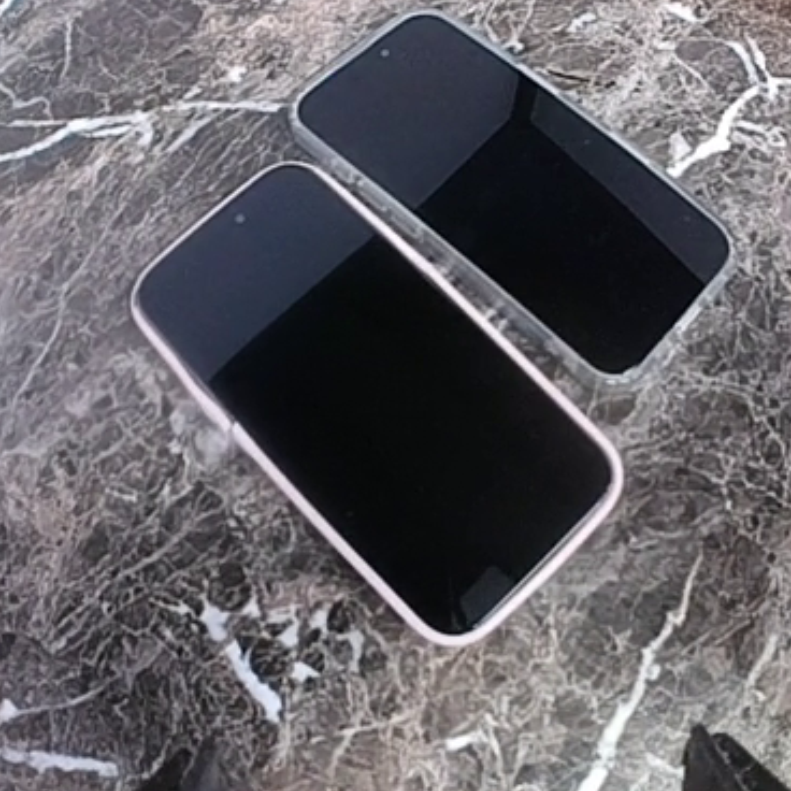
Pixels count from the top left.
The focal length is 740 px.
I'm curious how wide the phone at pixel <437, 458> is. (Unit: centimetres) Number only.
7.6

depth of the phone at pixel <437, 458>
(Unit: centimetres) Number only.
20.4

